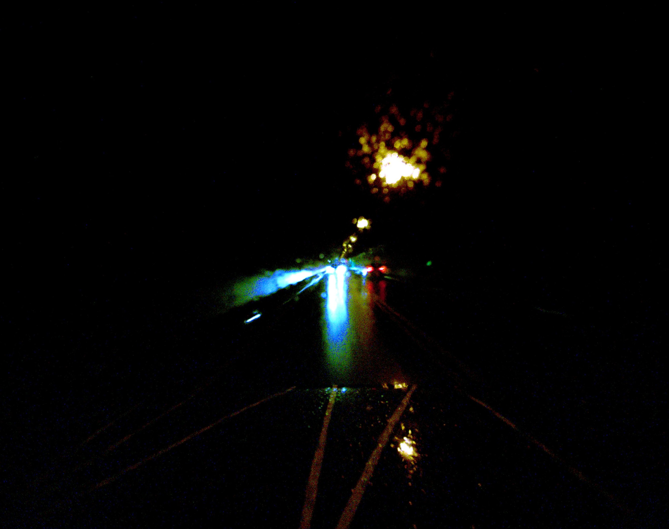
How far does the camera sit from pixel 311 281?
21773mm

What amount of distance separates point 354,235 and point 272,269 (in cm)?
1663

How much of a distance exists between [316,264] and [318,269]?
7.45 feet

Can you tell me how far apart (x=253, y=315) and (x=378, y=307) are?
4.37 metres

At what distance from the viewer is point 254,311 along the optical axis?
26.3 feet

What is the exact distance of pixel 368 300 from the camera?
1025cm

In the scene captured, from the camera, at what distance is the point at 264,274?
1126 centimetres

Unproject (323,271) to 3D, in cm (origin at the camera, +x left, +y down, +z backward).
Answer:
(267, 84, -5105)

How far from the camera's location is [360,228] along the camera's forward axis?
22.4 meters

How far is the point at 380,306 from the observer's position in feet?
29.4

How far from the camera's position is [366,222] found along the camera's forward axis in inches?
762

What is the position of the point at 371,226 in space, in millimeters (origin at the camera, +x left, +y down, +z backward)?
(-3505, -3934, -23073)

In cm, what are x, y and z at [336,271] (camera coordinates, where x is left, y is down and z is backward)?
(-16, 69, -3723)

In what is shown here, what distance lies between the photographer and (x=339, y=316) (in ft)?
24.4

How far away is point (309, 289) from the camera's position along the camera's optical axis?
51.3ft
